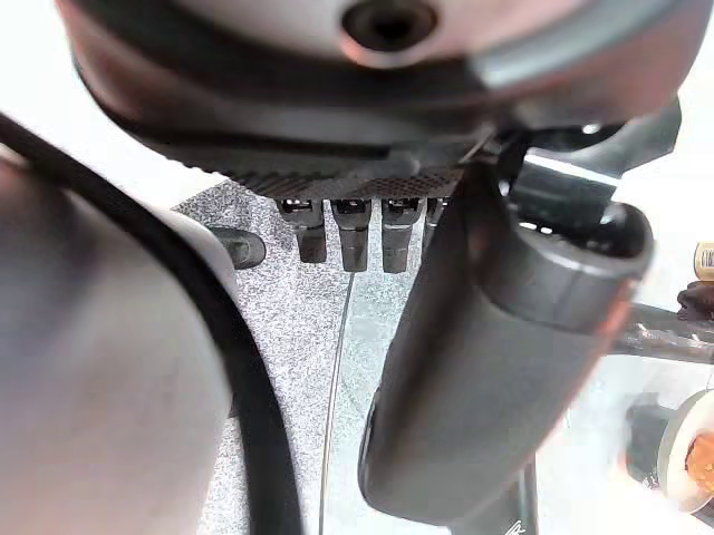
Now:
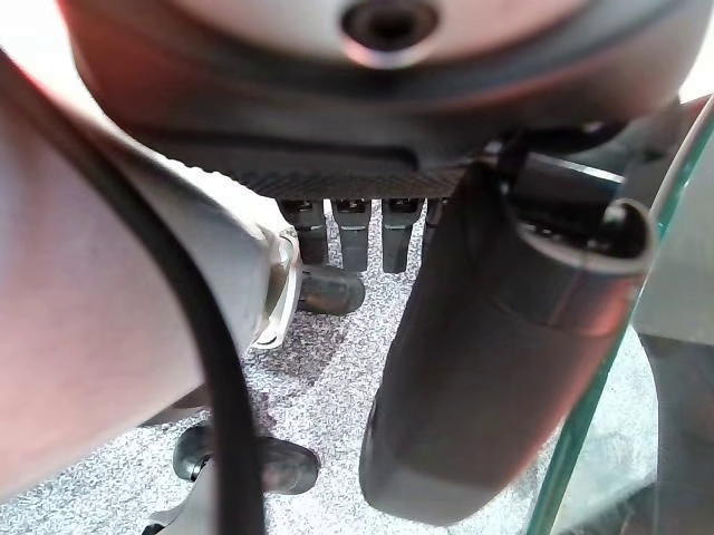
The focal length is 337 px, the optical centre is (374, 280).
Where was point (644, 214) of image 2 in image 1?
on the gripper
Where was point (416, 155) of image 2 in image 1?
on the gripper
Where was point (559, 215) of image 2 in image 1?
on the gripper
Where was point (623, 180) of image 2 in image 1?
on the gripper
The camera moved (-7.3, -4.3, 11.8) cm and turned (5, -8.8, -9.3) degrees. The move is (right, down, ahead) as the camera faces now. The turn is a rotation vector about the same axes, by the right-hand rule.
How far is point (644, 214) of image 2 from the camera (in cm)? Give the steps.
Same point in image 1: it moves with the camera, so can't triangulate
Depth ≈ 6.0 cm
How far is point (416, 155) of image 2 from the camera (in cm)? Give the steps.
Same point in image 1: it moves with the camera, so can't triangulate
Depth ≈ 6.5 cm
